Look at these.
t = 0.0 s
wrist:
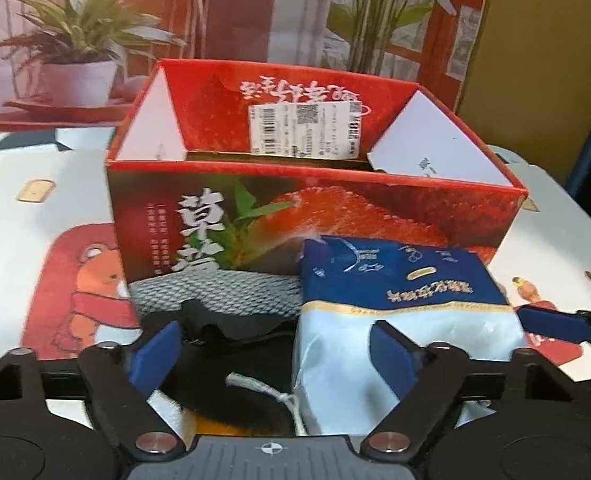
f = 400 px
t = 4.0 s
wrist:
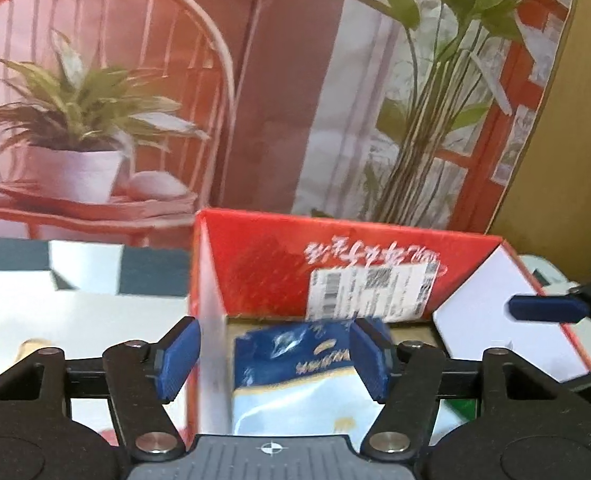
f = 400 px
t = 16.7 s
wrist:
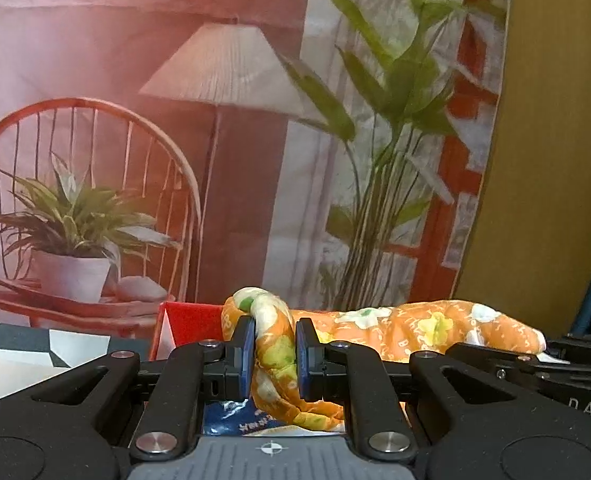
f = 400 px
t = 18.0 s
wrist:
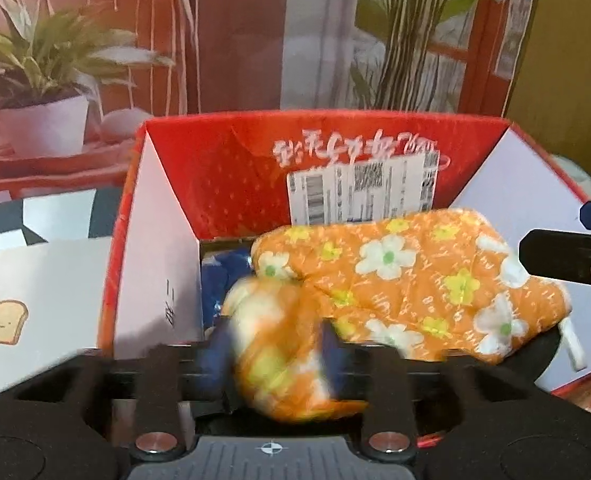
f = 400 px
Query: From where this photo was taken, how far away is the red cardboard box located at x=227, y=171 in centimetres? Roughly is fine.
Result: About 29 centimetres
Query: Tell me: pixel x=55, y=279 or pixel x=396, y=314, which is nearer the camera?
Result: Pixel x=396, y=314
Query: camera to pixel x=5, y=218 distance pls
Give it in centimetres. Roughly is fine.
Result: About 36 centimetres
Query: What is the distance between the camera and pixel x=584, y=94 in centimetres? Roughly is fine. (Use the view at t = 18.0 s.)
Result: About 51 centimetres
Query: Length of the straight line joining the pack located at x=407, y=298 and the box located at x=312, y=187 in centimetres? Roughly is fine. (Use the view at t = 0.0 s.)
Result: About 9 centimetres
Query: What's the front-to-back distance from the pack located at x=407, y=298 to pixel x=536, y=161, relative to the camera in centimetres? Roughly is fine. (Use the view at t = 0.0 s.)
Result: About 49 centimetres
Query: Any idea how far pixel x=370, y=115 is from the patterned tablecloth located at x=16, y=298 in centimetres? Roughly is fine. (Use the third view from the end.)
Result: About 51 centimetres
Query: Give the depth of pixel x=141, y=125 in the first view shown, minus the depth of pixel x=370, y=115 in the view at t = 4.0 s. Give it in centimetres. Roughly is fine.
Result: -25 centimetres
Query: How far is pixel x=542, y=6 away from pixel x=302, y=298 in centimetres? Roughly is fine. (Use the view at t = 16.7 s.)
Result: About 74 centimetres
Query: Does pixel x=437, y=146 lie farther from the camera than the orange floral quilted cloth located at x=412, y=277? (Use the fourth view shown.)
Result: Yes
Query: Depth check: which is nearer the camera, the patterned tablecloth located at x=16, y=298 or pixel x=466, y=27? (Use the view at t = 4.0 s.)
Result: The patterned tablecloth located at x=16, y=298
